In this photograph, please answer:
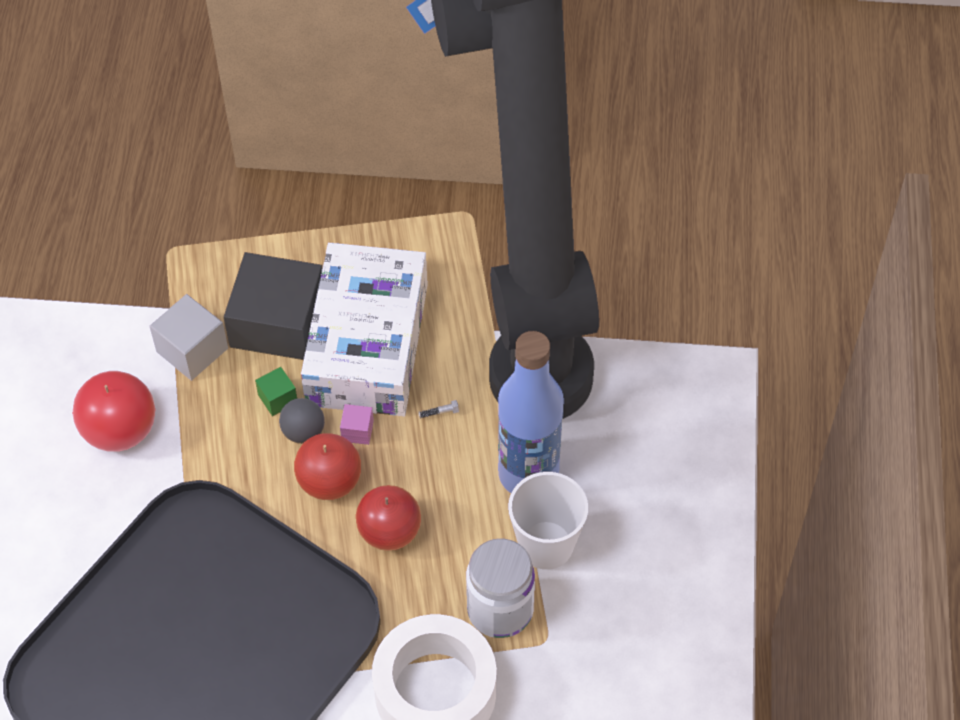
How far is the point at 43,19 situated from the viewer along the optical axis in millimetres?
3172

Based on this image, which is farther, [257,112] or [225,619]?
[257,112]

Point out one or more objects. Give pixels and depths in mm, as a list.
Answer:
- block [189,337]: 1945 mm
- bolt [440,410]: 1948 mm

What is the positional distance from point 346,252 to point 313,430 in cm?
19.6

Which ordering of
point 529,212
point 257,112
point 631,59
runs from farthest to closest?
point 631,59
point 257,112
point 529,212

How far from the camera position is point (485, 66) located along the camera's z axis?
108.48 inches

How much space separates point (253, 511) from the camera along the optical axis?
1895mm

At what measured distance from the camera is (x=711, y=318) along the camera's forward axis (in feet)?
9.372

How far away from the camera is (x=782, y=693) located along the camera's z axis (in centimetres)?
242.3

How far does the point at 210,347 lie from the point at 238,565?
9.30 inches

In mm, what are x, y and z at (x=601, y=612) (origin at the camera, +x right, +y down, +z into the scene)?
(115, 238, 1841)

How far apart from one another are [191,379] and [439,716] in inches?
18.11

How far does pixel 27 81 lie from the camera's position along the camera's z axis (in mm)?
3102

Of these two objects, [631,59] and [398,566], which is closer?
[398,566]

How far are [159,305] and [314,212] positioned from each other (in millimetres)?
278

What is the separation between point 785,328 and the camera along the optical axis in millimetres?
2847

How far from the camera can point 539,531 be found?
1882 millimetres

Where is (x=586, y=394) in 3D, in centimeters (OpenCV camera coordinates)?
(10.6, 3.4, 194.8)
